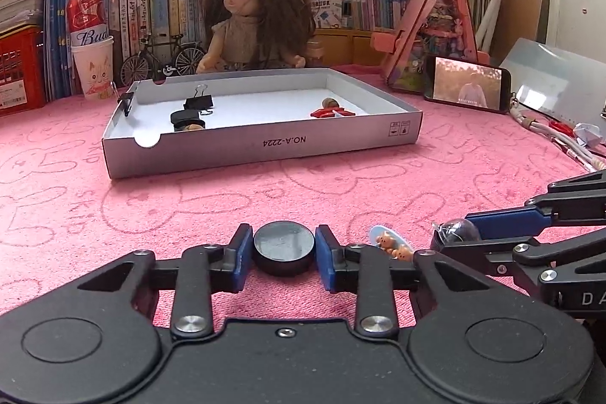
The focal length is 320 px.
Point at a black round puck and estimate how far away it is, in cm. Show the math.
Location: (283, 247)
Edges: (284, 220), (284, 277)
Apparent size = 277 - 220 = 57 px
Physical size ~ 3.0 cm
Depth = focal length * physical size / apparent size = 320 * 3.0 / 57 = 16.8 cm
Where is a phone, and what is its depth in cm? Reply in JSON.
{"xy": [468, 83], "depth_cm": 46.3}
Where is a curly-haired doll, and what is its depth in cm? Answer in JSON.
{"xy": [252, 14], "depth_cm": 48.3}
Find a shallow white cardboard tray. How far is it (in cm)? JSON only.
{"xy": [262, 144], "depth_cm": 25.9}
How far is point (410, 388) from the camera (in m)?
0.041
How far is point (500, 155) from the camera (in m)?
0.301
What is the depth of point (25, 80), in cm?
41.0
